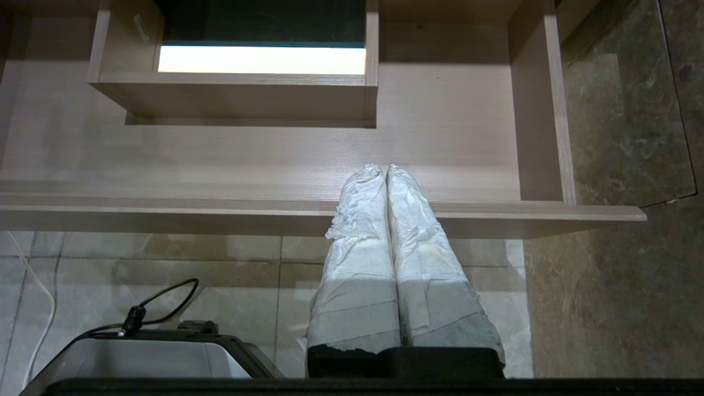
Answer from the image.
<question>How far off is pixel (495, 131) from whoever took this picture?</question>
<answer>62.8 centimeters.</answer>
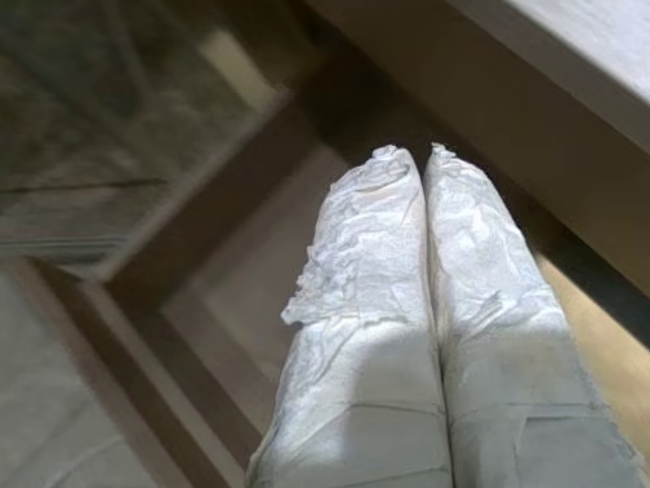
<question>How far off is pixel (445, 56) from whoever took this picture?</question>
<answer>48.7 centimeters.</answer>
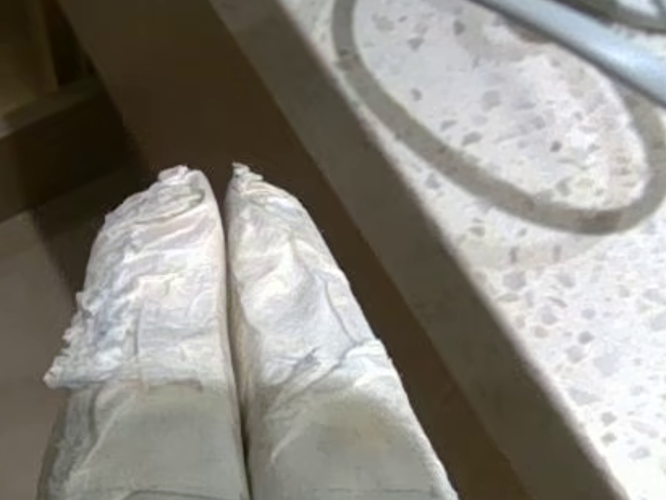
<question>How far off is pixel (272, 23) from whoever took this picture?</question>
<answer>25.3 centimeters.</answer>
